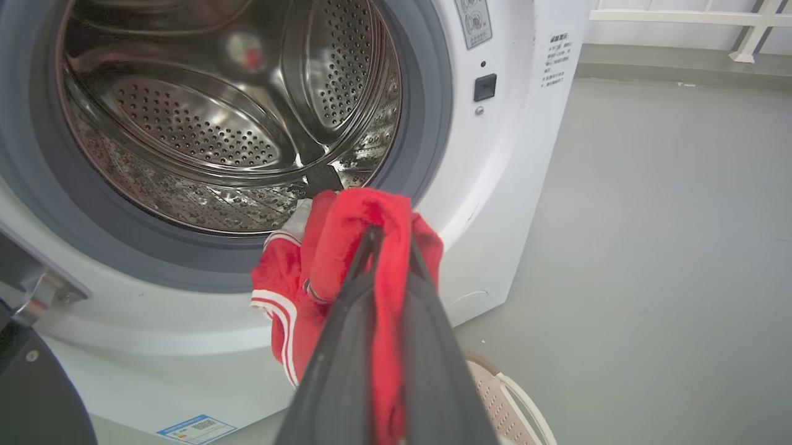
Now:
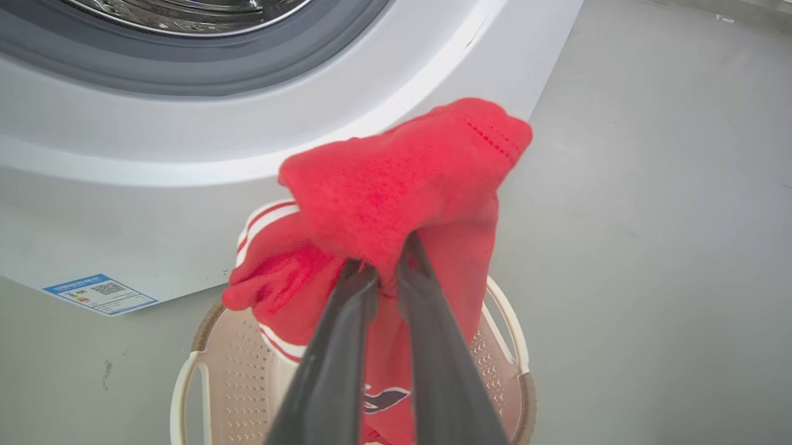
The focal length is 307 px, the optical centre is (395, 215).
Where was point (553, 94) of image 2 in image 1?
[546, 183]
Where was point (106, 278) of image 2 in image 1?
[205, 417]
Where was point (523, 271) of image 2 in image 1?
[551, 359]
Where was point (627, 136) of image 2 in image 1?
[620, 212]
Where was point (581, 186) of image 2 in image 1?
[588, 268]
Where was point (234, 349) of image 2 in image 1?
out of view
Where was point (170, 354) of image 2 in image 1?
out of view
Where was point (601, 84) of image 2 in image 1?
[586, 167]
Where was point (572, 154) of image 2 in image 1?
[573, 238]
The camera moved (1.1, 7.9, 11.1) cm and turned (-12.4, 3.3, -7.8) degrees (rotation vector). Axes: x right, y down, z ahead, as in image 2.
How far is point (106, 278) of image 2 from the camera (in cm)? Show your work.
In image 1: (205, 417)
Lens distortion: too large to triangulate
Estimated depth: about 34.9 cm
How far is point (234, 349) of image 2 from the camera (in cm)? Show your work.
In image 1: out of view, so can't triangulate
Estimated depth: about 33.7 cm
